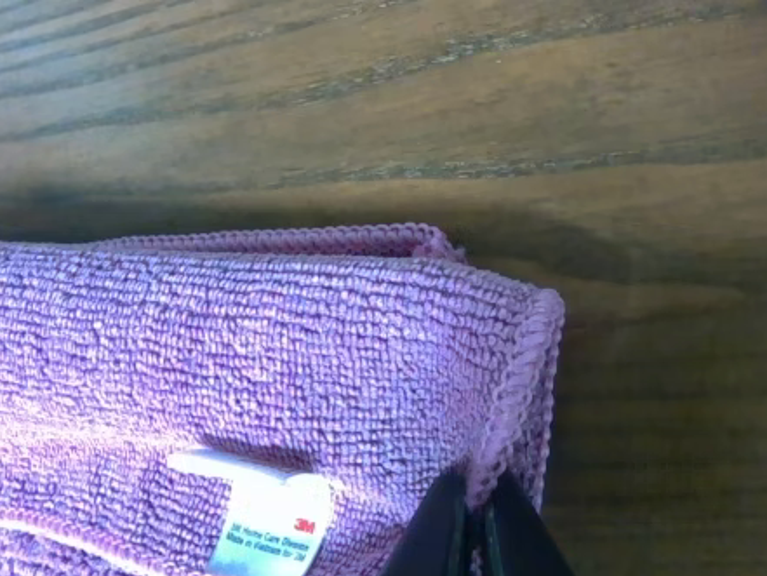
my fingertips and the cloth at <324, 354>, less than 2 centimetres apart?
no

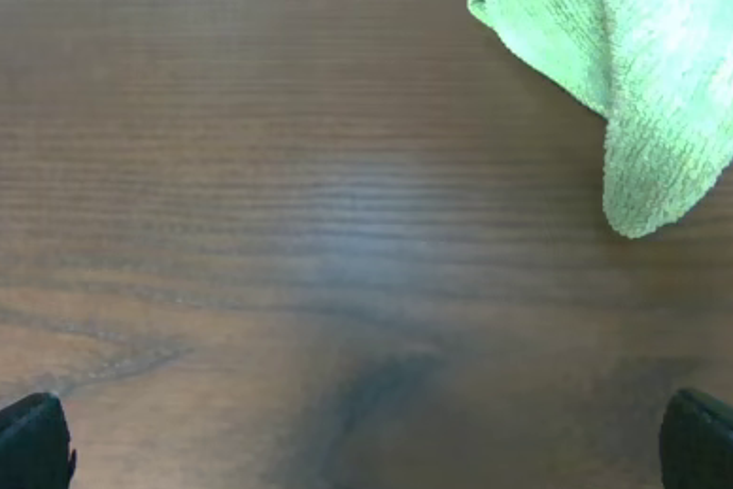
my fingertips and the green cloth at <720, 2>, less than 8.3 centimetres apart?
no

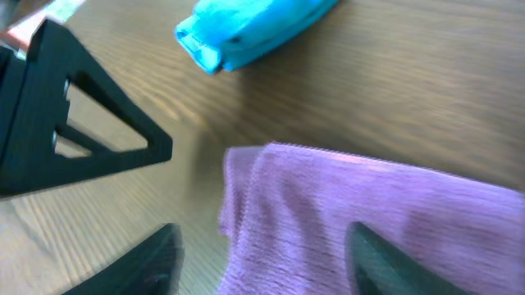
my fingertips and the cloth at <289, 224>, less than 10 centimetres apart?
yes

